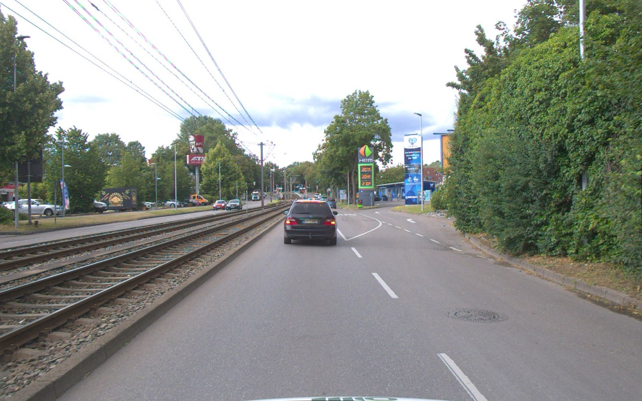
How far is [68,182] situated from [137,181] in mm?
16662

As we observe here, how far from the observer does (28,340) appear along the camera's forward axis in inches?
215

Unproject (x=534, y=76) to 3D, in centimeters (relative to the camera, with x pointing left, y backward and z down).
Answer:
(-471, -1220, -261)

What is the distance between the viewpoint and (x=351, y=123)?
79.4 metres

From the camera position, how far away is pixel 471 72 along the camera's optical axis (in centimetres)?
2089

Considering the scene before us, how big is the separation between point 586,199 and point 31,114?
28924 mm

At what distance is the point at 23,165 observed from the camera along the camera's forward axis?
31908 mm

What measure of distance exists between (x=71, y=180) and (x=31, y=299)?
157ft

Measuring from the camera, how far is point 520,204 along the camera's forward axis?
12.8 m

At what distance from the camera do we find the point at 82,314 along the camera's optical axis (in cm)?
666

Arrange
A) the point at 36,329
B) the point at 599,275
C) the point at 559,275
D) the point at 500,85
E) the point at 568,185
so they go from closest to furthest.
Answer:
the point at 36,329 < the point at 599,275 < the point at 559,275 < the point at 568,185 < the point at 500,85

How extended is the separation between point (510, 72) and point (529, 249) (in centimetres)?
453

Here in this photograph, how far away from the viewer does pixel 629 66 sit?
9.10 m

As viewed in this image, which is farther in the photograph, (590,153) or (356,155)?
(356,155)

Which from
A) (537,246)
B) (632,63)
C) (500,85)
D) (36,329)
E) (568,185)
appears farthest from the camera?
(500,85)

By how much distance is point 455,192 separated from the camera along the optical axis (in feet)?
72.5

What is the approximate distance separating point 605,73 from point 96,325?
8825 millimetres

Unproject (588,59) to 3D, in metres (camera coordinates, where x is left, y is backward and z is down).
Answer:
(-4.76, -9.81, -2.39)

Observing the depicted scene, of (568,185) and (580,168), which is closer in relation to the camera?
(580,168)

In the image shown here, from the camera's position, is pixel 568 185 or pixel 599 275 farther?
pixel 568 185

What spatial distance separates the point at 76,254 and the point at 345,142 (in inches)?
2397

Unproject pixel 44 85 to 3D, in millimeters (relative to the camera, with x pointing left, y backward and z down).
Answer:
(16026, -30729, -6080)

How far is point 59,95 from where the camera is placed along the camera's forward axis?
1306 inches
